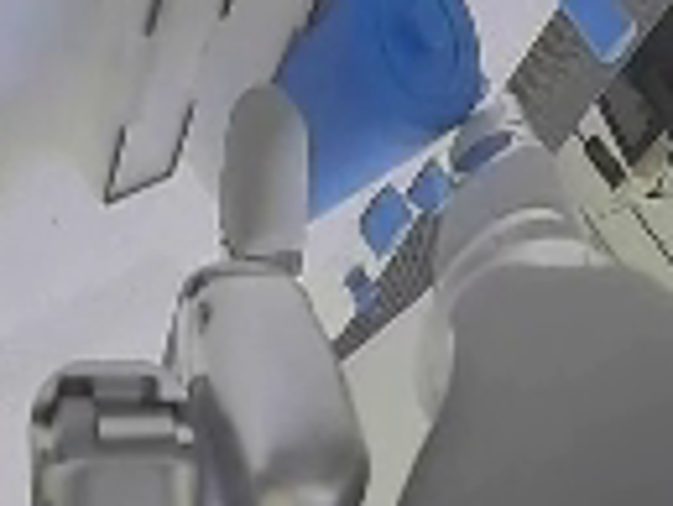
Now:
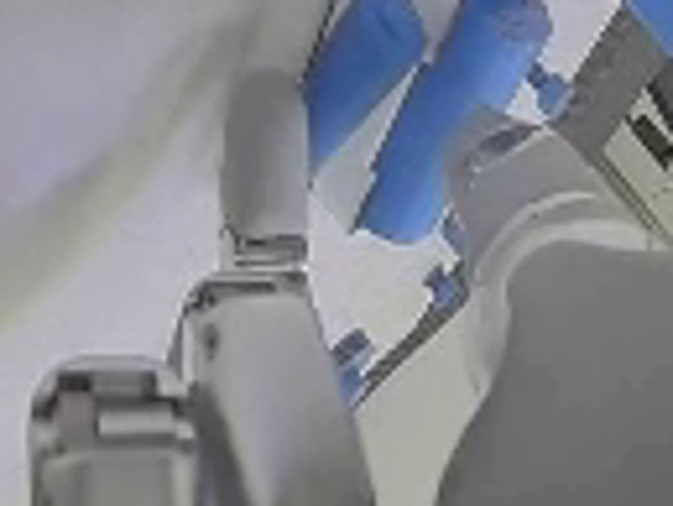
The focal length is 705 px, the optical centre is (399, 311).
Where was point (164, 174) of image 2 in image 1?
[44, 112]
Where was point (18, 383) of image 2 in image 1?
out of view
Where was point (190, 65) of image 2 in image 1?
out of view
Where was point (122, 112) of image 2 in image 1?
out of view
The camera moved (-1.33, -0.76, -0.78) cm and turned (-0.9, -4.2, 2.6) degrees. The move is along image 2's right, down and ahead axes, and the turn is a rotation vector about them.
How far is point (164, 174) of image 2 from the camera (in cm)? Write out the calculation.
Match in image 1: (44, 112)
Lens distortion: too large to triangulate
Depth by eye ≈ 13.5 cm
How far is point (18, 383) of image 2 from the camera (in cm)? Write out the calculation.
Match in image 1: out of view, so can't triangulate
Depth by eye ≈ 14.1 cm
